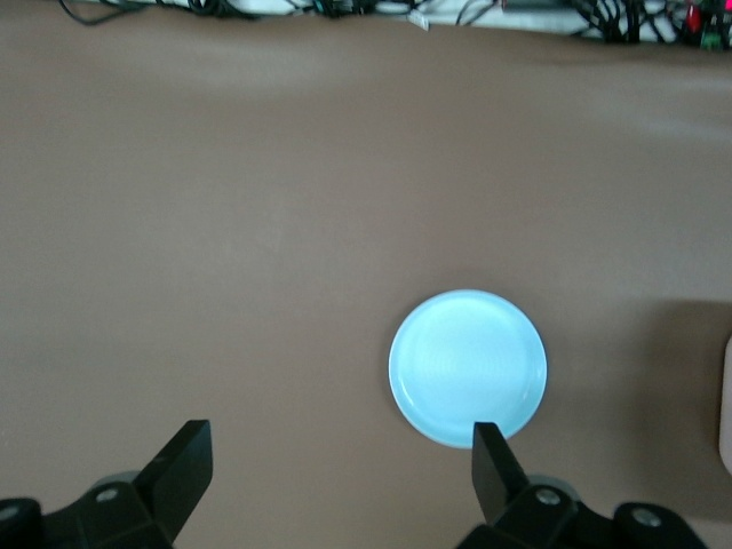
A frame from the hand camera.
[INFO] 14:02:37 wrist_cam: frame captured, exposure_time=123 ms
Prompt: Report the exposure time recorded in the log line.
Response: 123 ms

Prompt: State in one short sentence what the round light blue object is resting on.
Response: It is resting on a plain brownish surface.

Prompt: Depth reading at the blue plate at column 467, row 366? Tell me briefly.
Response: The depth is 54.2 cm.

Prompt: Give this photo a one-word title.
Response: Plate

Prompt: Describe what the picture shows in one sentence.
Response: A light blue round plate lies on a plain brownish surface, with two black gripper fingers at the bottom and a tangle of dark cables along the top edge.

